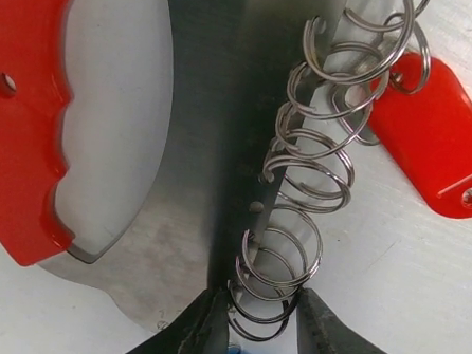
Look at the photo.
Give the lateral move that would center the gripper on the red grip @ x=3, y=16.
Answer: left 5.7 centimetres
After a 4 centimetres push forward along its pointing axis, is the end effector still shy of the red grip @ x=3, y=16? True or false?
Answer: false
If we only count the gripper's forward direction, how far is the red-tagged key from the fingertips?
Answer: roughly 0.7 centimetres
